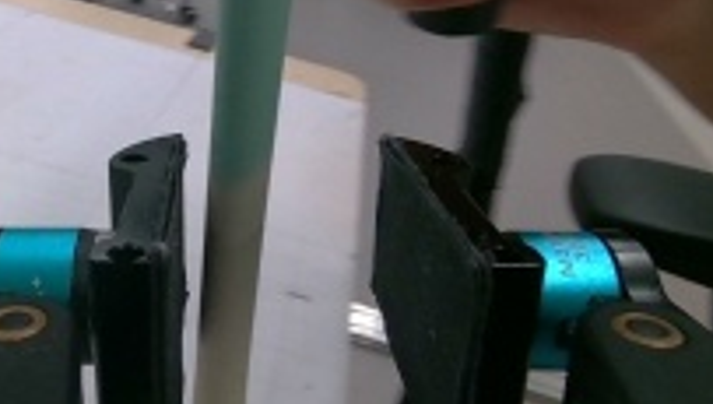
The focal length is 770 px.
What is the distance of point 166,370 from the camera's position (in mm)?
78

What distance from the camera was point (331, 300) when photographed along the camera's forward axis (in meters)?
0.335

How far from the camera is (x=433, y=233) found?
0.092m

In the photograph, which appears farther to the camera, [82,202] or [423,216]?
[82,202]

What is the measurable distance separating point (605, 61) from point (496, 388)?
345.2 centimetres

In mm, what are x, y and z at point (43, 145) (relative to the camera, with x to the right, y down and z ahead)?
(-158, -28, 365)

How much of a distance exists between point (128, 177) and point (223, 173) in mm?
16

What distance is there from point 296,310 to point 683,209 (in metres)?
0.201

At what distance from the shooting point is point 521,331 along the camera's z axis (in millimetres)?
82

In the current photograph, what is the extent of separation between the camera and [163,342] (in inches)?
2.99

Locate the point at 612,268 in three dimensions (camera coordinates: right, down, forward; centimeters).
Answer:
(2.6, 0.7, 8.7)

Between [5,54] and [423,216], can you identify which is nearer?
[423,216]

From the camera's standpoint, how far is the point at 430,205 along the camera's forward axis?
0.093 m

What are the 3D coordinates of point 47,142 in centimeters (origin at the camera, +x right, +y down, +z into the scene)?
(-15.8, -3.0, 37.1)

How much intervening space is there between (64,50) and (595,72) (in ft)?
9.599

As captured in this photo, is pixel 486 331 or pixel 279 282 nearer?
pixel 486 331

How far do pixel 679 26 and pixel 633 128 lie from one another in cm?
258.3

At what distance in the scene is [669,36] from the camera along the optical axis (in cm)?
23.1

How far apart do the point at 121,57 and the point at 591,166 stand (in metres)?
0.291

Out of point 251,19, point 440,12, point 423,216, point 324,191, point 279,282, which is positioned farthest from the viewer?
point 324,191

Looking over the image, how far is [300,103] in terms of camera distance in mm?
505

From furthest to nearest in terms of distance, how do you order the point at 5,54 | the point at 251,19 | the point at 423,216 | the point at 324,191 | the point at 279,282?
the point at 5,54, the point at 324,191, the point at 279,282, the point at 423,216, the point at 251,19

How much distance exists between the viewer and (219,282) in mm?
89
